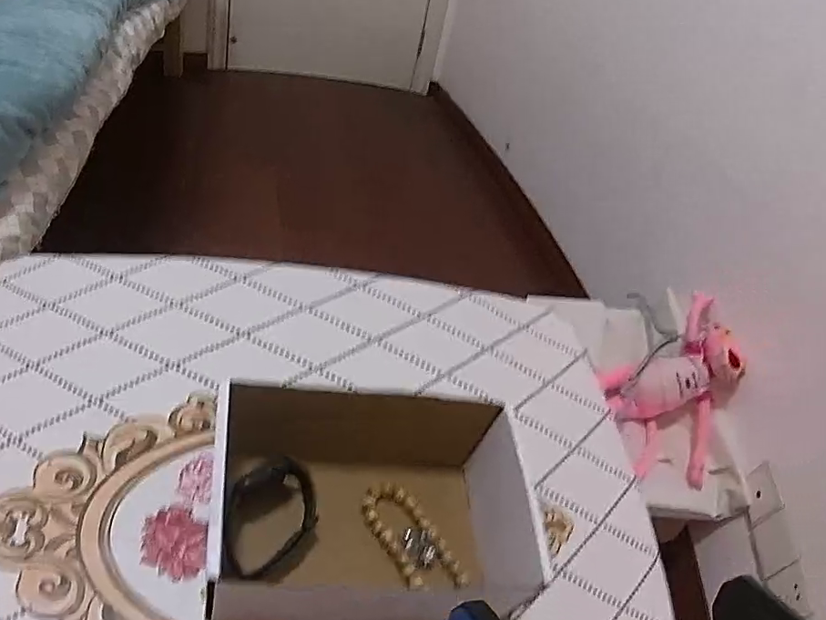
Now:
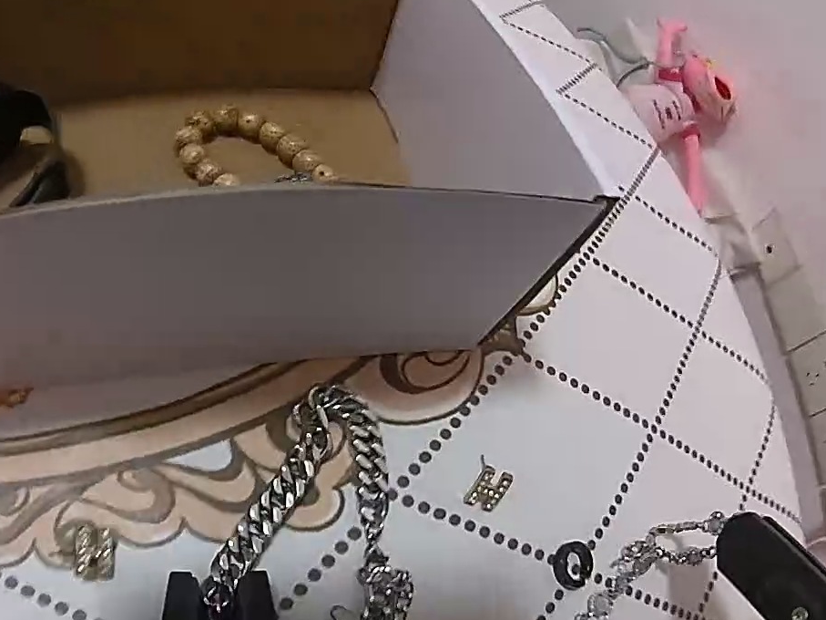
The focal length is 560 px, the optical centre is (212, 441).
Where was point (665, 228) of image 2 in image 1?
[619, 544]
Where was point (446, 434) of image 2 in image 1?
out of view
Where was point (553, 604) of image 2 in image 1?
out of view
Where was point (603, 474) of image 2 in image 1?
out of view
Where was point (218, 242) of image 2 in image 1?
[402, 599]
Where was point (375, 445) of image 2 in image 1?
out of view
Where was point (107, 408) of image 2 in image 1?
out of view
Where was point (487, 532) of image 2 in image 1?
out of view
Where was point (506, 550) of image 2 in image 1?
out of view
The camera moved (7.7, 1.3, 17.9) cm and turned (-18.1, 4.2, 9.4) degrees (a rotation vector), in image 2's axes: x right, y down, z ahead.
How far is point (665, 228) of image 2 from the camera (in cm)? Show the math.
Same point in image 1: (619, 544)
Lens distortion: too large to triangulate
Estimated depth ≈ 17.5 cm
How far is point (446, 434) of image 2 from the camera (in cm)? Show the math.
Same point in image 1: out of view, so can't triangulate
Estimated depth ≈ 14.3 cm
